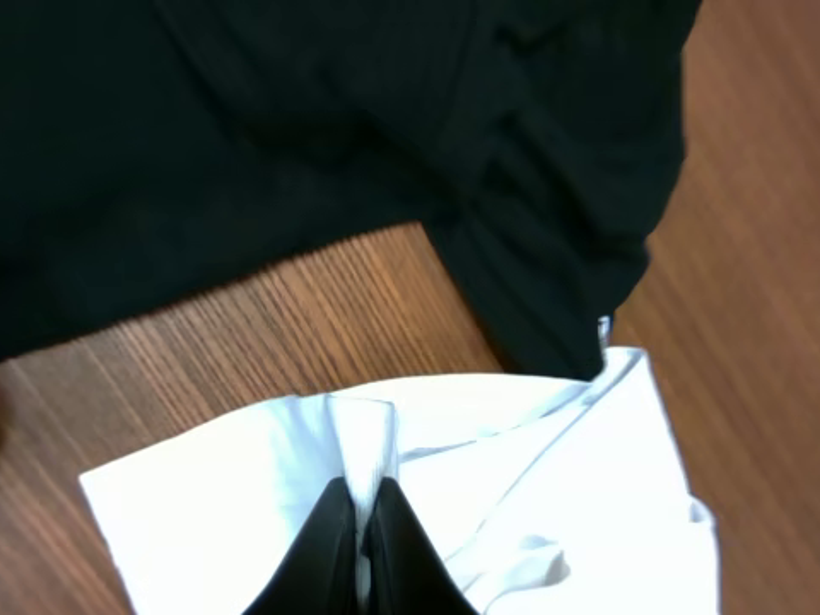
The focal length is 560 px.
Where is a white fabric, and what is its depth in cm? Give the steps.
Pixel: (532, 462)
Edge pixels: (82, 481), (685, 481)
Size in pixels = 685 - 82 = 603 px
Physical size: about 18.6 cm
Depth = focal length * physical size / size in pixels = 560 * 18.6 / 603 = 17.3 cm
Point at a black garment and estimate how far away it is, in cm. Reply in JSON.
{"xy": [87, 152], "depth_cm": 14.7}
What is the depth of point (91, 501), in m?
0.144
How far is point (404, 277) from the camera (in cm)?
18.4
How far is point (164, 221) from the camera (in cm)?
15.4
